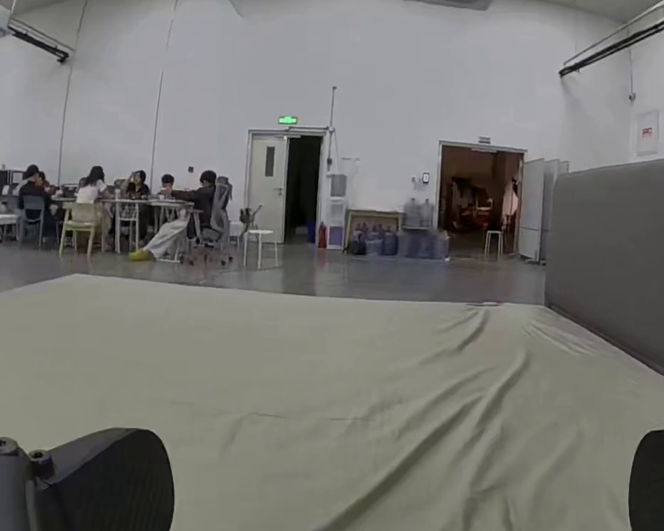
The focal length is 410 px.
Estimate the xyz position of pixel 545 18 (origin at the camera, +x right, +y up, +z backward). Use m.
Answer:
(4.072, 4.881, -6.229)

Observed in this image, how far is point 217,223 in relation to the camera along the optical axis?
502.3 centimetres

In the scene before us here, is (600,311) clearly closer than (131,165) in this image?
Yes

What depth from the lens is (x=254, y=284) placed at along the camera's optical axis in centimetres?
421.9

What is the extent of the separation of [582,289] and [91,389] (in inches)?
51.52

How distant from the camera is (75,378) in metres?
0.69

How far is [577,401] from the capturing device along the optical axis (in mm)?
641

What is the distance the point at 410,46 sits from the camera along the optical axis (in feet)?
21.69

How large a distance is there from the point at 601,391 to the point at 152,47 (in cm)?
876.7

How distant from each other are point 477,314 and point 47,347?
1.24 meters

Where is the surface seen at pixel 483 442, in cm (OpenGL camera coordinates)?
(22.0, -27.3, -55.3)

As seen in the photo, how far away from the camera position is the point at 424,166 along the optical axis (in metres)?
6.94

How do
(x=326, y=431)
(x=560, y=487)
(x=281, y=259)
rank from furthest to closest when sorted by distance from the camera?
(x=281, y=259), (x=326, y=431), (x=560, y=487)

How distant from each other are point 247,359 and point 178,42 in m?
8.02

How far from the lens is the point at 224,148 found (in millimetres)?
7127

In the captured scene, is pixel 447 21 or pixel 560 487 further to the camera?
pixel 447 21

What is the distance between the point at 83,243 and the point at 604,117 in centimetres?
944.0

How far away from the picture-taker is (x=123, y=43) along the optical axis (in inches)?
272.40

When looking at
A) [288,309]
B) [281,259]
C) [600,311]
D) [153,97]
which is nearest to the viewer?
[600,311]

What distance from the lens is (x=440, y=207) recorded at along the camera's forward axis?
7.15 metres

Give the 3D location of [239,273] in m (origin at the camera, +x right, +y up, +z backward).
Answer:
(-1.088, -0.099, -4.703)

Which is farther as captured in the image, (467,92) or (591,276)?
(467,92)

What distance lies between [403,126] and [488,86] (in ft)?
5.94
